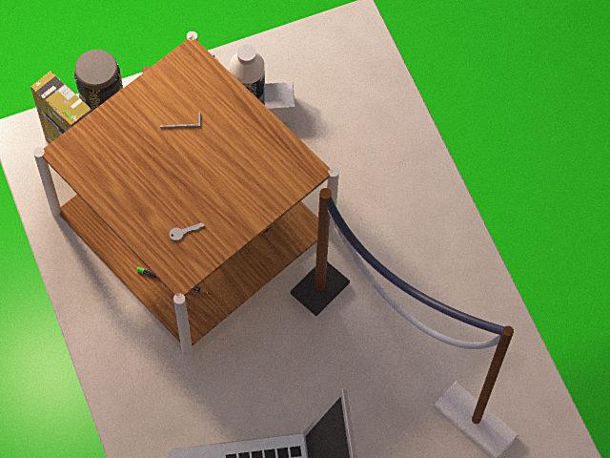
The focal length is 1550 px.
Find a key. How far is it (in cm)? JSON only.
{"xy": [180, 233], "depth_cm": 221.9}
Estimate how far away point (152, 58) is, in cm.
354.8
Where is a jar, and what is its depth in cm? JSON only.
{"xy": [97, 77], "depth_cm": 242.7}
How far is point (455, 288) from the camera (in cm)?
241.3
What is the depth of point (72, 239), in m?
2.440
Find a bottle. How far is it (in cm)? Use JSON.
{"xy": [249, 70], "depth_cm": 246.1}
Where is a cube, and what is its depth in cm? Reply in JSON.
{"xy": [280, 100], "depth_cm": 249.6}
